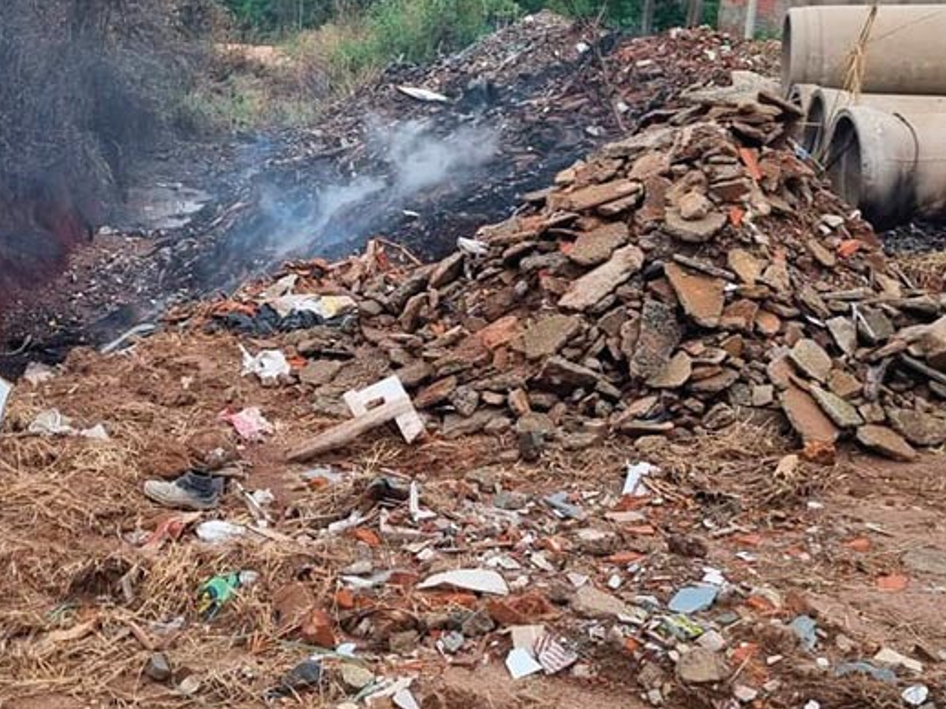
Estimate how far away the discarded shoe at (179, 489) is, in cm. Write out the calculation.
Edge pixels: (143, 491), (224, 491)
Physical span parallel to the image plane: about 35.3 cm
Span in the image = 224 - 143 = 81 px
Focal length: about 1290 px
Depth = focal length * physical span / span in the image = 1290 * 35.3 / 81 = 562.2 cm
